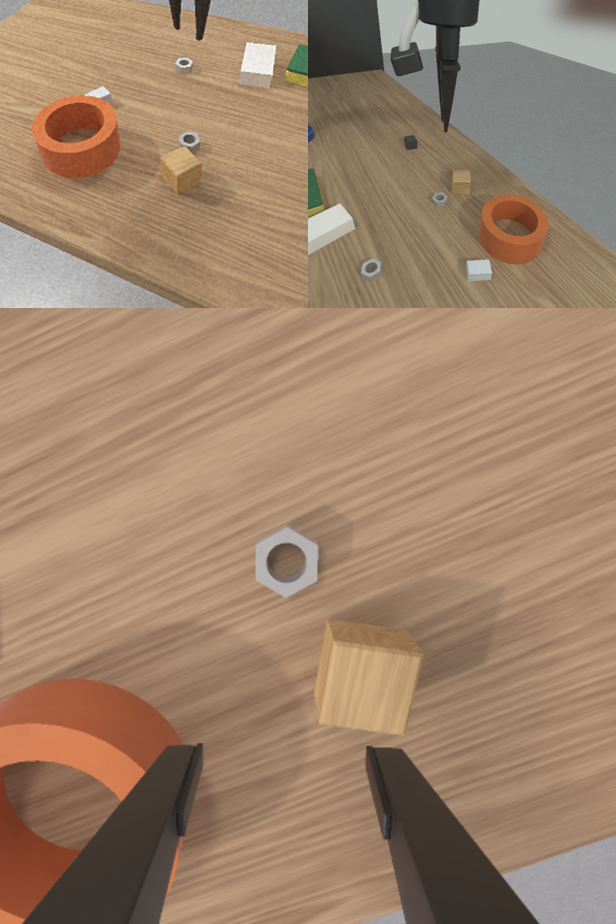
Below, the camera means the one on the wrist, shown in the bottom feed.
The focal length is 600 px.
Q: Looking at this frame, should the TCP go left to align with the block @ (366, 677)? Reply YES or NO.
A: NO
Q: How far forward is the nut @ (293, 580), measured from the fingertips along where the gripper points?
A: About 0.158 m
Q: what sideways move puts the gripper in line with the nut @ (293, 580)?
A: 0.003 m to the right
